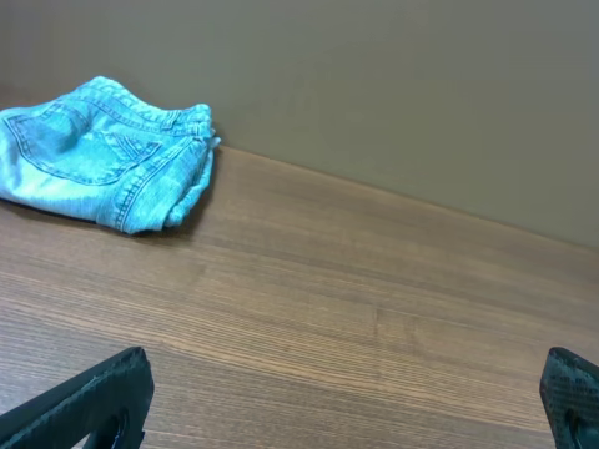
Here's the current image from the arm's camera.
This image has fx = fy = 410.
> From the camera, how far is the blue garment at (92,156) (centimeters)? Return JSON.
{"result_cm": 42.2}
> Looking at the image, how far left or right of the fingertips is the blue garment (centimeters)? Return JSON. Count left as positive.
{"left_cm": 27.0}
